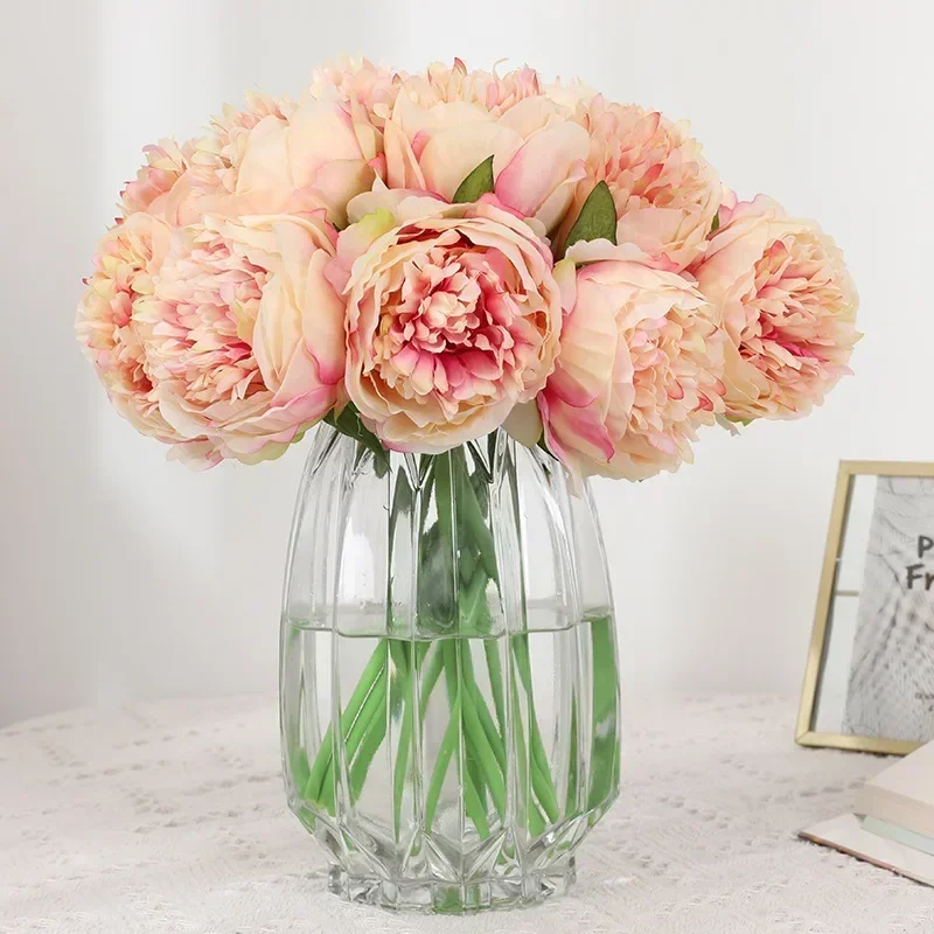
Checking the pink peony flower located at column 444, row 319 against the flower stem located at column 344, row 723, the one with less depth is the pink peony flower.
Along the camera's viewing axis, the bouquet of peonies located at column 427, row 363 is 0.809 meters out.
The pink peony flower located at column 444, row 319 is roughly 0.106 meters across.
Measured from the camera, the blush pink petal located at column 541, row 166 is 0.852 meters away.
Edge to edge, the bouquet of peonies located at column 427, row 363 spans 0.386 meters.
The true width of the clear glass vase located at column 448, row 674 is 0.161 meters.
